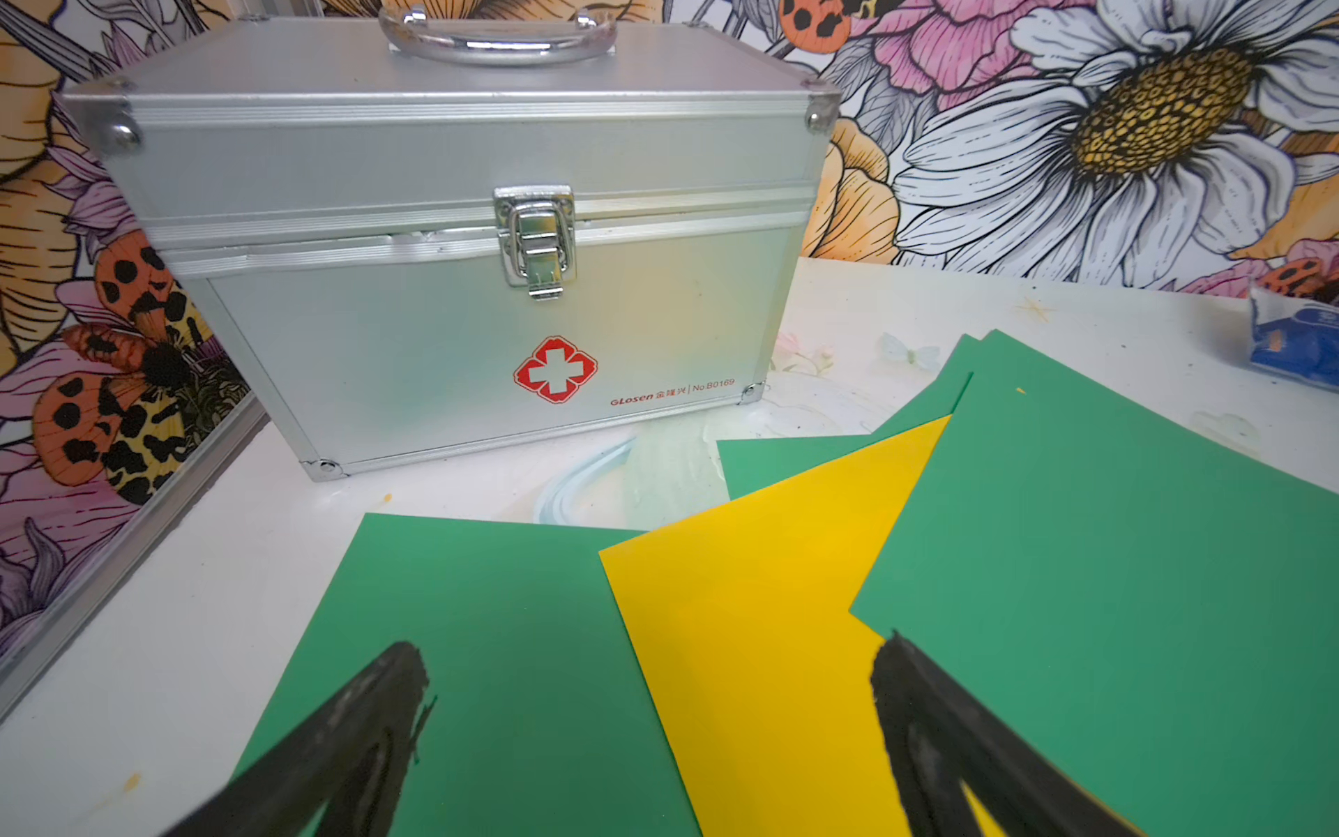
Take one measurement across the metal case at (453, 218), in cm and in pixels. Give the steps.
Real span ≈ 23.8 cm
Edges: (172, 270), (824, 150)
Span in pixels = √((824 - 172)² + (270 - 150)²) = 663 px
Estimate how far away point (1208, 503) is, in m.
0.255
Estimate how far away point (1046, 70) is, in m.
0.331
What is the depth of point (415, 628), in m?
0.188
